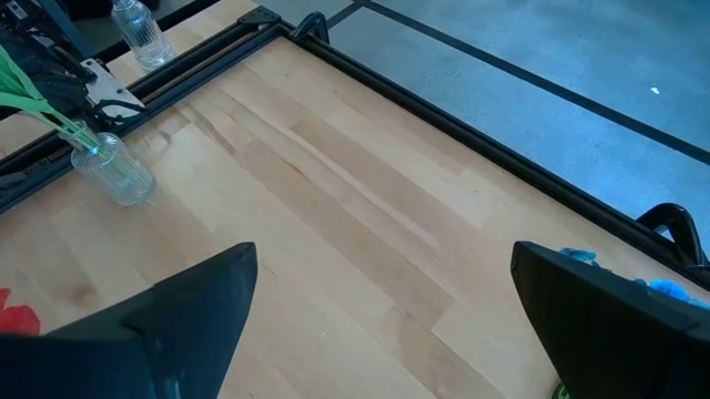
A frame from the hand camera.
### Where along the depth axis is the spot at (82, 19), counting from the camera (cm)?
Approximately 227.4cm.

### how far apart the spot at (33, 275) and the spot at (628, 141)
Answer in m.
Around 1.972m.

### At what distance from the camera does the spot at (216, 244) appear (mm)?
I'd say 466mm.

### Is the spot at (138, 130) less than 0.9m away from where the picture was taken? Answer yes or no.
Yes

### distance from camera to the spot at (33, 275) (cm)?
Its depth is about 46.1cm.

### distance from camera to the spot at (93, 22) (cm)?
It's roughly 224.1cm from the lens.

